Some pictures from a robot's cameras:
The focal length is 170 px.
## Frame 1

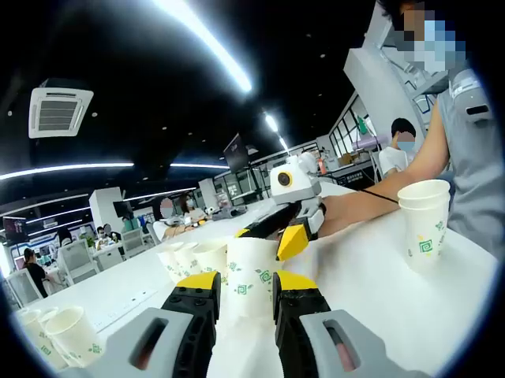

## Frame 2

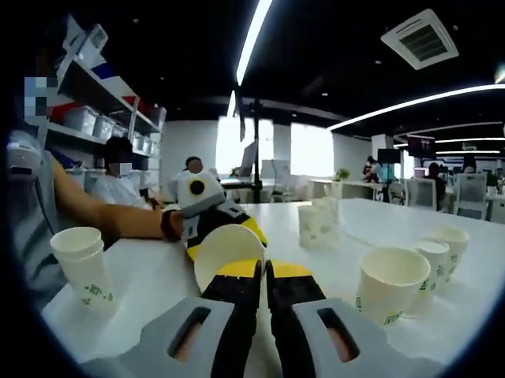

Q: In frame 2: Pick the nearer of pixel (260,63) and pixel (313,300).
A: Going with pixel (313,300).
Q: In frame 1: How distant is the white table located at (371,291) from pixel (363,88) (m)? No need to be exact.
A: About 3.29 m.
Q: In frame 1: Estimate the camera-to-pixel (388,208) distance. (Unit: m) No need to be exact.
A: Estimated at 0.26 m.
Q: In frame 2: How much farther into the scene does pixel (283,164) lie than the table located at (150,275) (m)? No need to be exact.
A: Roughly 4.44 m farther from the camera.
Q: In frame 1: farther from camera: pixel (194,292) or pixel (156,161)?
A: The more distant is pixel (156,161).
